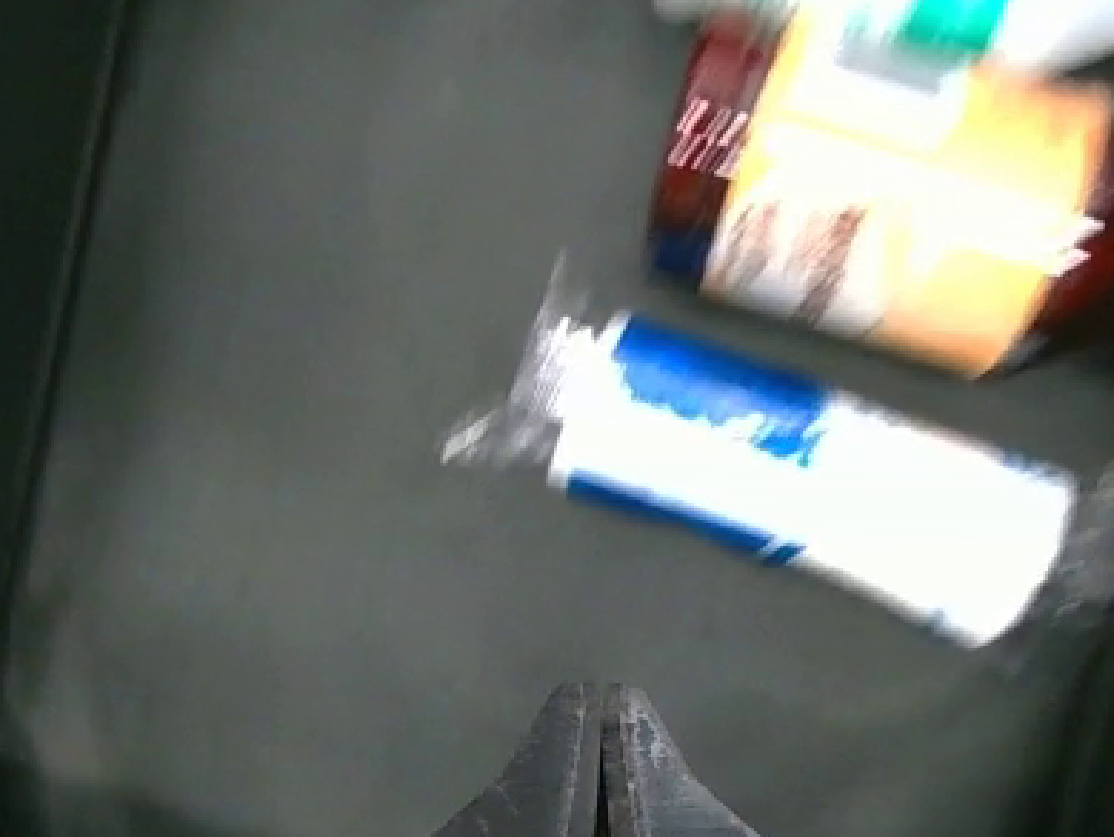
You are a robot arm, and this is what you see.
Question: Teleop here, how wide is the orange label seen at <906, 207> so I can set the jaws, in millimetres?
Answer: Around 50 millimetres.

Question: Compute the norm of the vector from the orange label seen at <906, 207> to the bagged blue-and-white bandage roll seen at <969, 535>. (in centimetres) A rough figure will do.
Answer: Around 5 centimetres.

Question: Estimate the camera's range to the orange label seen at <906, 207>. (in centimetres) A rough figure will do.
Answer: Around 16 centimetres.

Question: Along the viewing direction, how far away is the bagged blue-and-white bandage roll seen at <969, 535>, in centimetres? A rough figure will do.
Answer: Around 18 centimetres.

